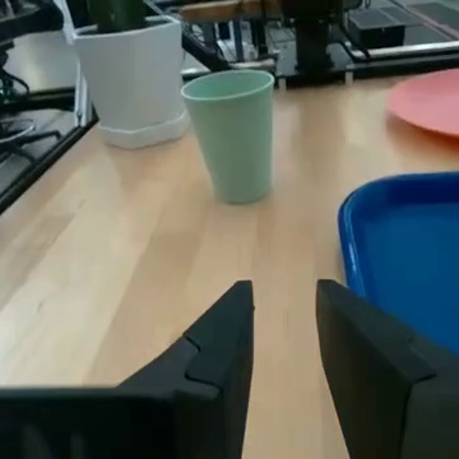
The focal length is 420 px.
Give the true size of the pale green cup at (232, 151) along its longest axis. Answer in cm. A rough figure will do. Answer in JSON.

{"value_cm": 12}

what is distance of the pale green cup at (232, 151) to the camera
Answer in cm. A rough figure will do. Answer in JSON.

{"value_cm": 36}

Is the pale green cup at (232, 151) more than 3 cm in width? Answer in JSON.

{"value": true}

